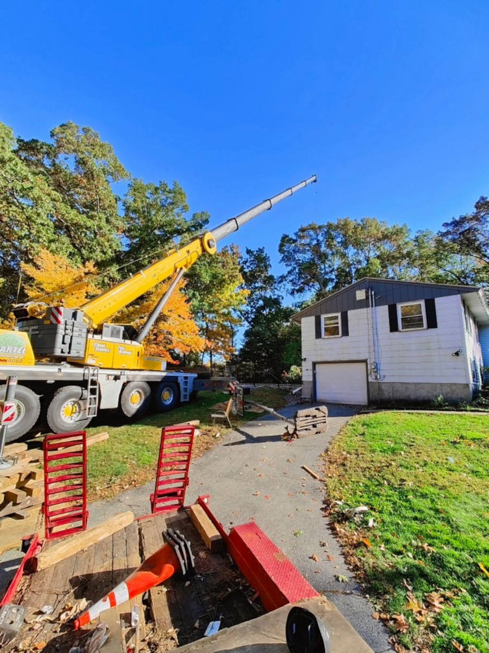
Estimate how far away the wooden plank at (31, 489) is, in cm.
405.5
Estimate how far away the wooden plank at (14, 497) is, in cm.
385.7
